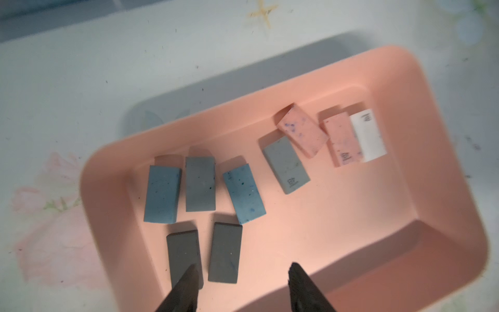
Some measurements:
Judging by the image, how wide do you think the grey eraser at (279, 153) is (inches)? Just the number.
1.1
Judging by the image, how wide do you think the blue eraser at (238, 178) is (inches)? Just the number.
1.0
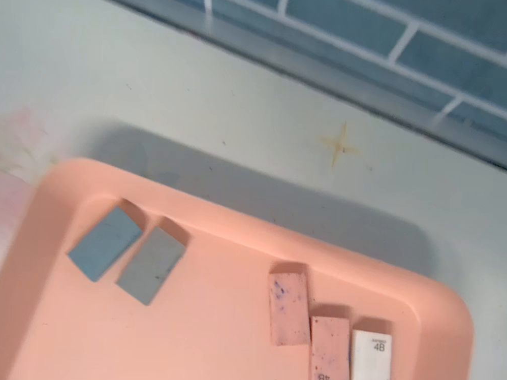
Judging by the image, how wide do you think the pink eraser at (289, 284) is (inches)? Just the number.
1.0
